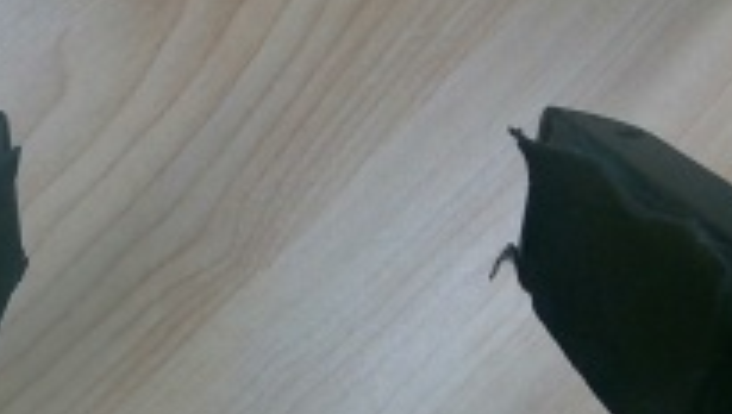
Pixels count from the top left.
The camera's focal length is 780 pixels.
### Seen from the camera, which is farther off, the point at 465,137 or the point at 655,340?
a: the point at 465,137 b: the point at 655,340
a

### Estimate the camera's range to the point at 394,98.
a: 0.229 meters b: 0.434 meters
a

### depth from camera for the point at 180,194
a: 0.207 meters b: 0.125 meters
a

